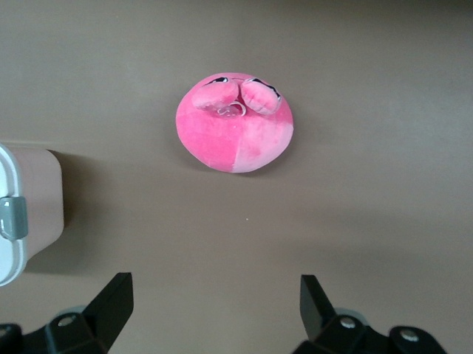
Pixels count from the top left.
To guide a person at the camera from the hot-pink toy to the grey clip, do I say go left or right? left
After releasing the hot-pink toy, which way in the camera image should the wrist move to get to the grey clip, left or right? left
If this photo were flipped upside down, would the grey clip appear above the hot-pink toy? yes
